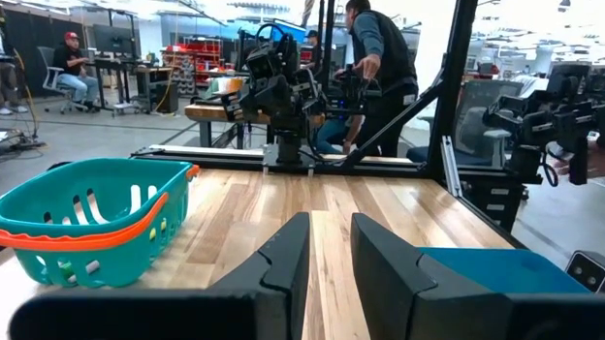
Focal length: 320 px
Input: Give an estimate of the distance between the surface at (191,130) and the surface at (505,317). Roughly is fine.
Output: Estimated: 17 feet.
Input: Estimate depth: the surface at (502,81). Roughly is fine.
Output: About 8 feet from the camera.
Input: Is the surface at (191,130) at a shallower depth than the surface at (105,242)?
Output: Nope
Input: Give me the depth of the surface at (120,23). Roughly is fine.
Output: 17 feet from the camera.
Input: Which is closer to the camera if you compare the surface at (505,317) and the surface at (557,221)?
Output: Pretty sure it's the surface at (505,317).
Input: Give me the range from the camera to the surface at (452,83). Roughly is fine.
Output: Somewhere near 2 feet.
